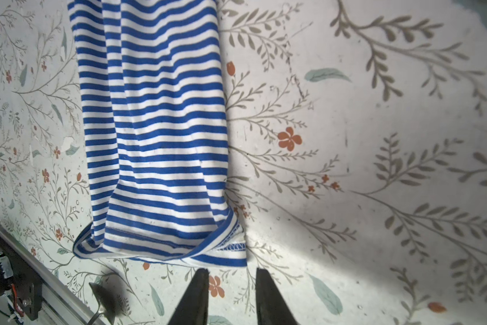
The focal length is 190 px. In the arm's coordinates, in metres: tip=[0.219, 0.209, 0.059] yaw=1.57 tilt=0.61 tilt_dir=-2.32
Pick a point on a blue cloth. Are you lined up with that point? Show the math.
Blue cloth: pixel (148, 44)
Where the gripper would land if it went straight down: (261, 241)
Offset right in the image: about -0.089 m
Offset up in the image: about 0.140 m
Image right, in the arm's axes = (cos(yaw), sin(yaw)) = (cos(1.57), sin(1.57)) = (0.001, 1.000)
Image up, in the arm's axes = (-sin(yaw), cos(yaw)) = (-1.000, 0.001)
Move = offset right * image right + offset up * image up = -0.089 * (0.001, 1.000) + 0.140 * (-1.000, 0.001) = (-0.140, -0.089) m
Goal = tip + move = (0.219, 0.209) + (-0.140, -0.089) = (0.079, 0.120) m
Distance to move = sqrt((-0.140)^2 + (-0.089)^2) = 0.166 m
Lined up (within 0.02 m)? 0.166 >= 0.02, so no
